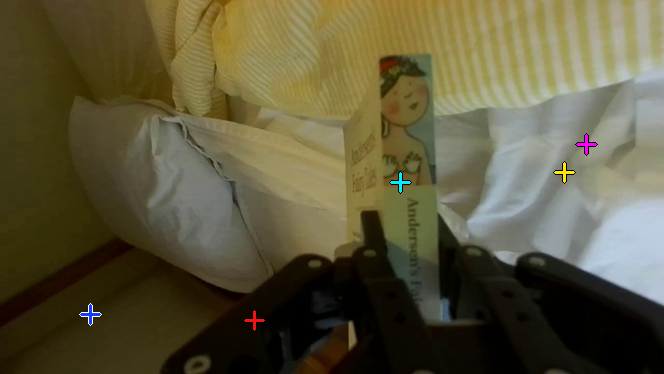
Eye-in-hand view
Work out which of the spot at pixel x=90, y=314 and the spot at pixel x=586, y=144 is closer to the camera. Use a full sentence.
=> Looking at the spot at pixel x=90, y=314 and the spot at pixel x=586, y=144, what sits nearer the lens is the spot at pixel x=586, y=144.
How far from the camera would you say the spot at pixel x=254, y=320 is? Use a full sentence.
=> The camera's distance to the spot at pixel x=254, y=320 comes out to 9.4 centimeters.
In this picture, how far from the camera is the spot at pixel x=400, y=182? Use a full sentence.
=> The z-distance from the camera to the spot at pixel x=400, y=182 is 14.1 centimeters.
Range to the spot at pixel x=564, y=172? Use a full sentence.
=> The image puts the spot at pixel x=564, y=172 at a depth of 24.7 centimeters.
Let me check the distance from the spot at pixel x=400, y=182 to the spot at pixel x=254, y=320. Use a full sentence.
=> The vector from the spot at pixel x=400, y=182 to the spot at pixel x=254, y=320 has a length of 7.3 centimeters.
